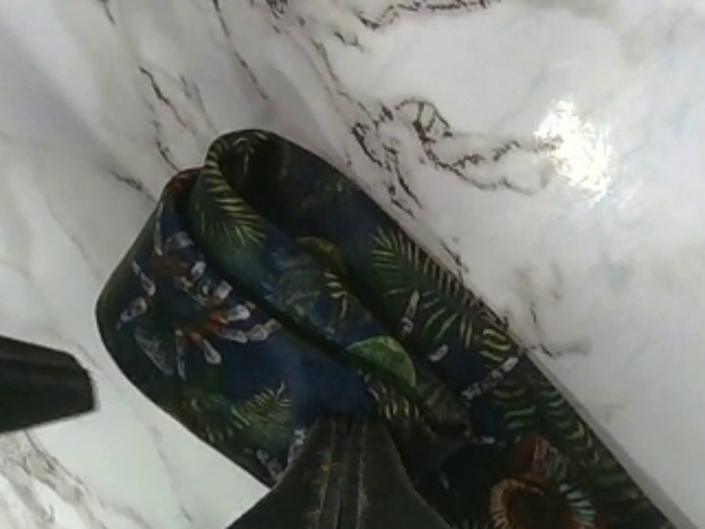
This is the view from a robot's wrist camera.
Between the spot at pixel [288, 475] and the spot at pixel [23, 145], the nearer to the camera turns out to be the spot at pixel [288, 475].
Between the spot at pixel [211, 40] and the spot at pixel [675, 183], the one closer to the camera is the spot at pixel [675, 183].
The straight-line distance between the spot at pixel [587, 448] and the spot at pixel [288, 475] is 5.0 cm.
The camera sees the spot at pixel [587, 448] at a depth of 13.4 cm.
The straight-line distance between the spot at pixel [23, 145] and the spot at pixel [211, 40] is 5.8 cm.
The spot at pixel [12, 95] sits 18.5 cm from the camera.
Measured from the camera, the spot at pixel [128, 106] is 16.9 cm away.
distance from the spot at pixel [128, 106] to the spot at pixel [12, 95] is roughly 3.3 cm
